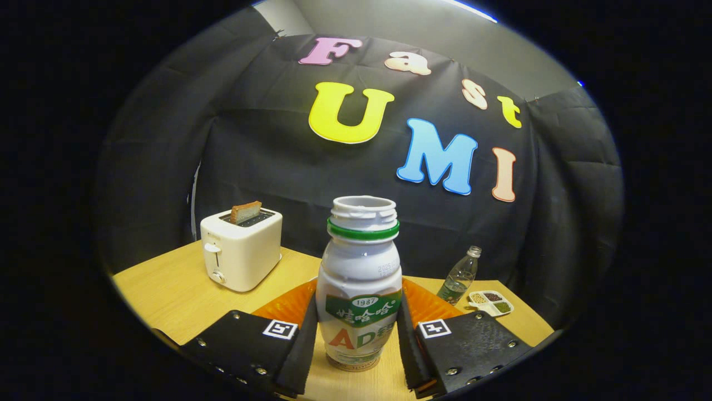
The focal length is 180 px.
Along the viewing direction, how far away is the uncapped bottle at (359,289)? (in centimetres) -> About 8.8 cm.
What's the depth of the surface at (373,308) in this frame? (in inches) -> About 3.5 in.
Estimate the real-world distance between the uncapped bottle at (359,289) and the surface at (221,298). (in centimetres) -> About 37.1 cm.
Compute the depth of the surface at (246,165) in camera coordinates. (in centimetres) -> About 58.9 cm.
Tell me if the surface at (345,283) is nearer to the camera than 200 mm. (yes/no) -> Yes.
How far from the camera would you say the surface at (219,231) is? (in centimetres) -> About 25.3 cm.
